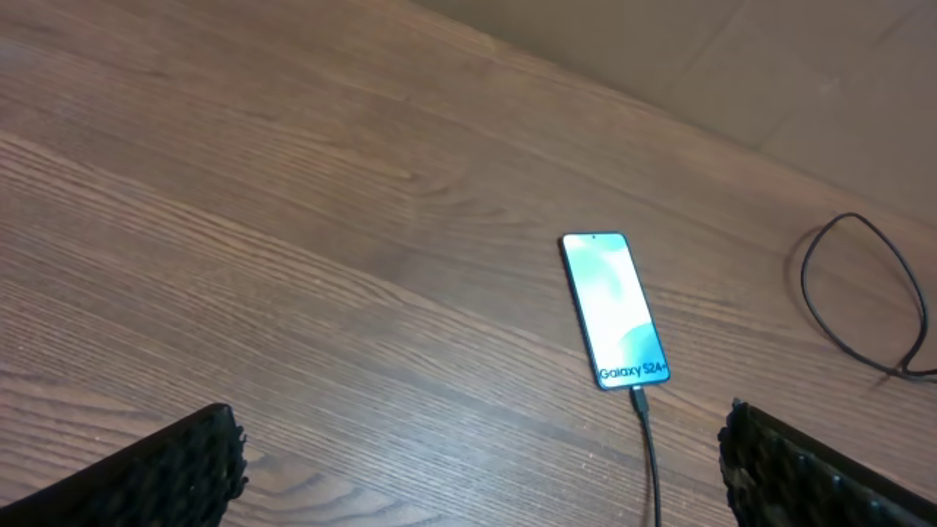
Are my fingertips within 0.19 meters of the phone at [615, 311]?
Nope

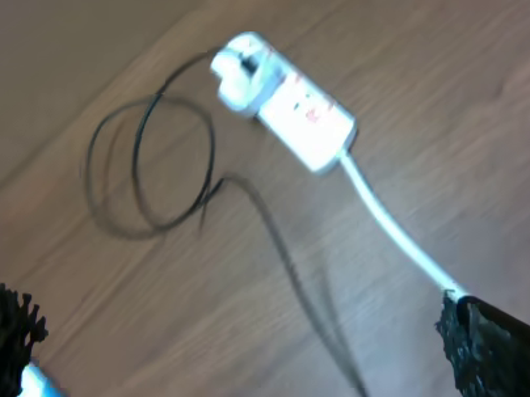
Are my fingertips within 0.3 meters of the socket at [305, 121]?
Nope

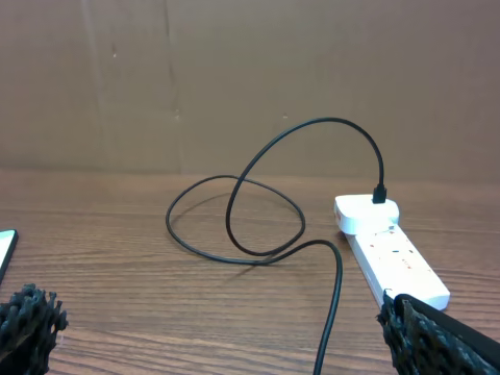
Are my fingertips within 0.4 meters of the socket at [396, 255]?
Yep

